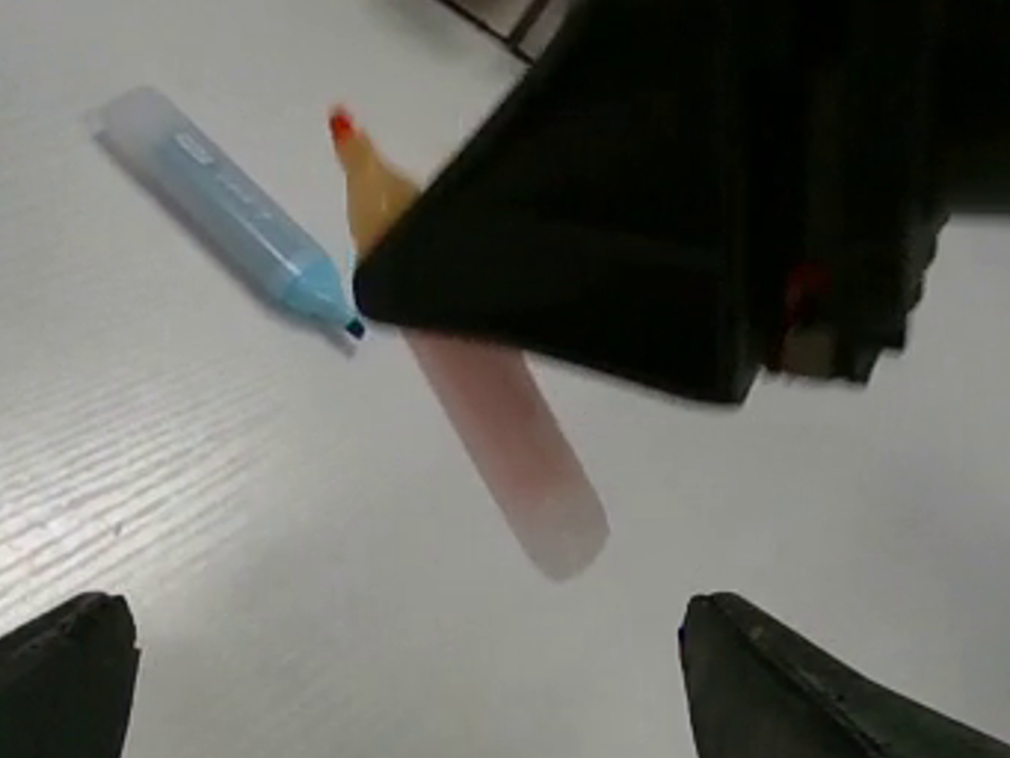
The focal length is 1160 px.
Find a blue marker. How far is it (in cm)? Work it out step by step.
Position in the image: (140, 128)
Opposite edges: (113, 103), (359, 335)
Span in pixels = √((359 − 113)² + (335 − 103)²) = 338 px
True span ≈ 10.2 cm
Distance = focal length × true span / span in pixels = 1160 × 10.2 / 338 = 35.0 cm
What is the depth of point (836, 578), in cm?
41.5
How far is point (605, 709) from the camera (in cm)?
34.4
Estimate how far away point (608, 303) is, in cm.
18.1
